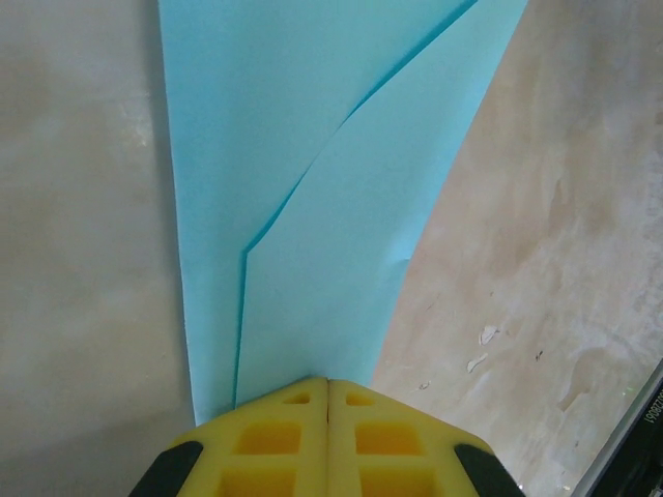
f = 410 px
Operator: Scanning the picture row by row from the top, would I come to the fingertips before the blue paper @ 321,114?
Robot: no
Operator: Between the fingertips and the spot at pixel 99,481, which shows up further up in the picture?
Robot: the fingertips
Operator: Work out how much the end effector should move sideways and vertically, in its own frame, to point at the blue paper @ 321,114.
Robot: left 0.1 inches and up 2.4 inches
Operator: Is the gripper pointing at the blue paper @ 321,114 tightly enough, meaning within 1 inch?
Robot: no
